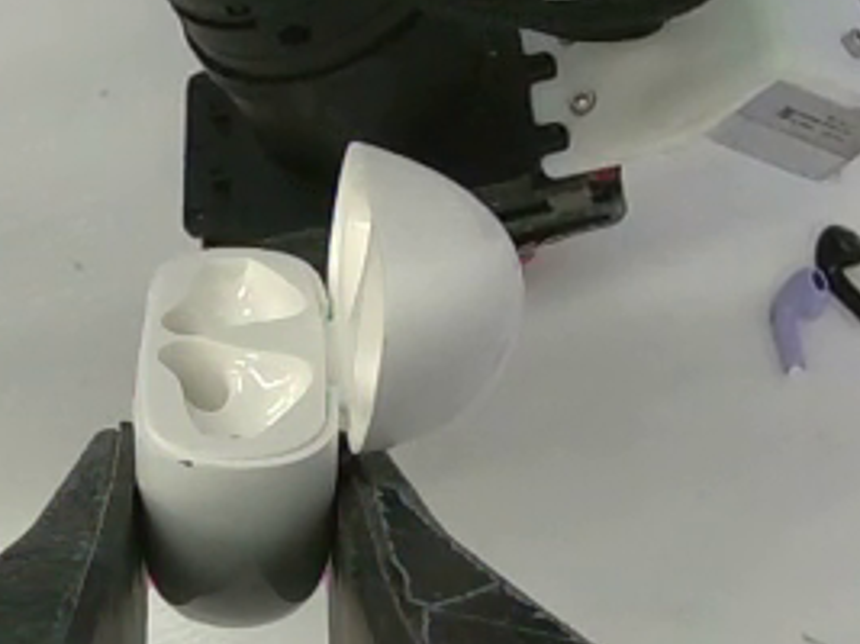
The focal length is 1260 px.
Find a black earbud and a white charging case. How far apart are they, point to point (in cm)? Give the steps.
Black earbud: at (845, 246), depth ≈ 38.7 cm
White charging case: at (272, 365), depth ≈ 12.9 cm
Gap across the image ≈ 18.1 cm
Depth gap = 38.7 − 12.9 = 25.8 cm
Straight-line distance = √(gap across the image² + depth gap²) = √(18.1² + 25.8²) = 31.5 cm
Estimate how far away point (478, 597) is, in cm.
9.5
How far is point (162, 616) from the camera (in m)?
0.356
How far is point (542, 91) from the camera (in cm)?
26.5
